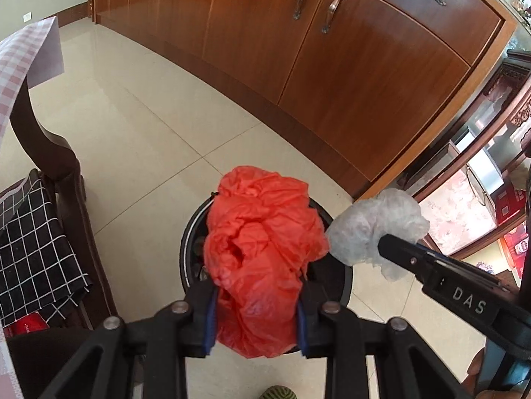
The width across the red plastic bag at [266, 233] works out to 4.3 centimetres.
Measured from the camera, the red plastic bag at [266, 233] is 9.3 centimetres away.
